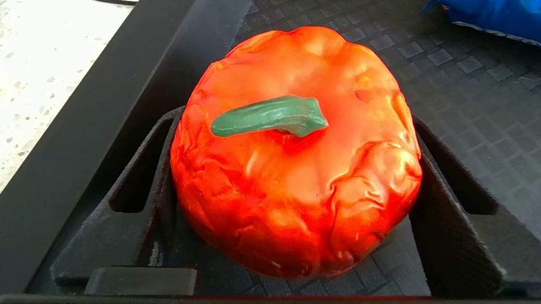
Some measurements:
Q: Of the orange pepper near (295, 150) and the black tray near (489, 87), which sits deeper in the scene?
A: the black tray
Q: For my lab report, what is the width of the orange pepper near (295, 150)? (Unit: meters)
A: 0.07 meters
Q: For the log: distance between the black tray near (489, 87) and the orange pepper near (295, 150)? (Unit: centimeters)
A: 14 centimeters
